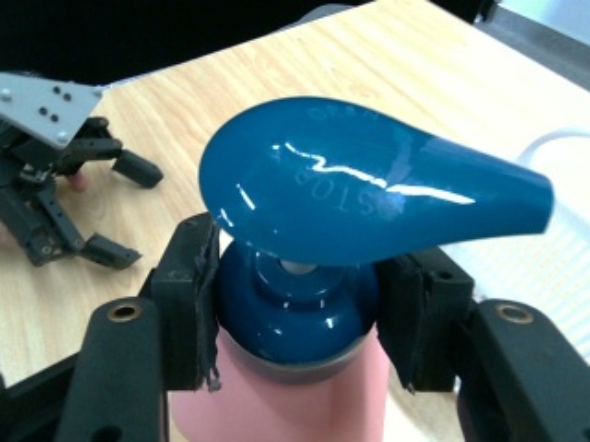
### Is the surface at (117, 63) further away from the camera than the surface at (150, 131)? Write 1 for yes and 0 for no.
1

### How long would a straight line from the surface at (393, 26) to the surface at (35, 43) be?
Close to 98.4 cm.

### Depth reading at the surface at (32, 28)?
About 98.5 cm.

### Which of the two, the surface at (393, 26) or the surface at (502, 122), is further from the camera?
The surface at (393, 26) lies farther out.

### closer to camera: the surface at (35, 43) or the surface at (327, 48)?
Looks like the surface at (327, 48).

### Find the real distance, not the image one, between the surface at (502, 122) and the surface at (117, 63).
They're about 117.7 cm apart.

